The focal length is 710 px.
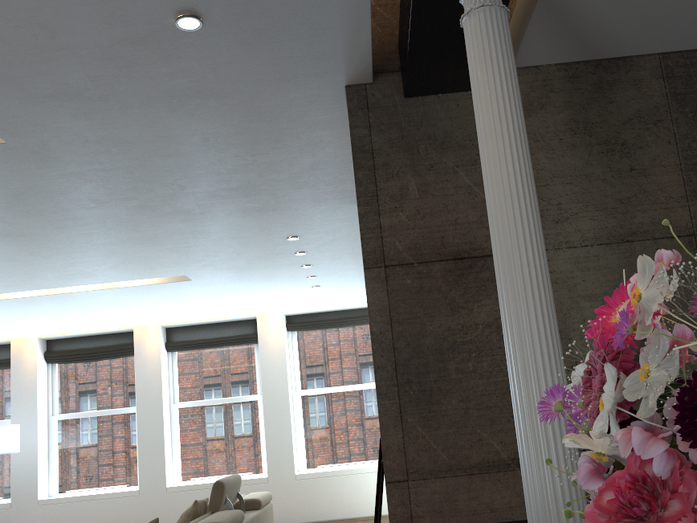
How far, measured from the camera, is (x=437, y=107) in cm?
362

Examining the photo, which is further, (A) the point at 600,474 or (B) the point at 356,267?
(B) the point at 356,267

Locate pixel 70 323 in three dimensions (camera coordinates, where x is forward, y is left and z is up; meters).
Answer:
(9.70, 3.77, -0.84)

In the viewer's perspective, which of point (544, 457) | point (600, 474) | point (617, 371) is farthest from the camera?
point (544, 457)

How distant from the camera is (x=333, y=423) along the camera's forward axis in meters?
10.5

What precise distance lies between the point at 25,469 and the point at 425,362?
29.1 feet

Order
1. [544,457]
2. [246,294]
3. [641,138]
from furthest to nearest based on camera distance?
[246,294] > [641,138] > [544,457]

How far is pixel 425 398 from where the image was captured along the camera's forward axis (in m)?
3.31

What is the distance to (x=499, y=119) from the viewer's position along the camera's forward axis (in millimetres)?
2271

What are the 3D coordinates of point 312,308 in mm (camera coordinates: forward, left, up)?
(10566, 530, -692)

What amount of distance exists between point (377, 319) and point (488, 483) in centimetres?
91

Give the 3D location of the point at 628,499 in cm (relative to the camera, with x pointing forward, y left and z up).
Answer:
(48, -19, -16)

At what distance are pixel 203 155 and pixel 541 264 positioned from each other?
2.76 metres

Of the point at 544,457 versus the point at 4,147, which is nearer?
the point at 544,457

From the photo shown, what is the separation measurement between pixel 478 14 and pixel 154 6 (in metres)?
1.32

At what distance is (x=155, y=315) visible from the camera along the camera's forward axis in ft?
31.9

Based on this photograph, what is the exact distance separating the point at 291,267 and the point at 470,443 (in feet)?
15.1

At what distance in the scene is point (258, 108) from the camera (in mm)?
3845

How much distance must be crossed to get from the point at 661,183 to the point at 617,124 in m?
0.37

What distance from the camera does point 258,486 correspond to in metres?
10.0

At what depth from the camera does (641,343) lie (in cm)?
332

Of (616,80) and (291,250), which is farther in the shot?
(291,250)

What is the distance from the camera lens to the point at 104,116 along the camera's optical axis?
377cm
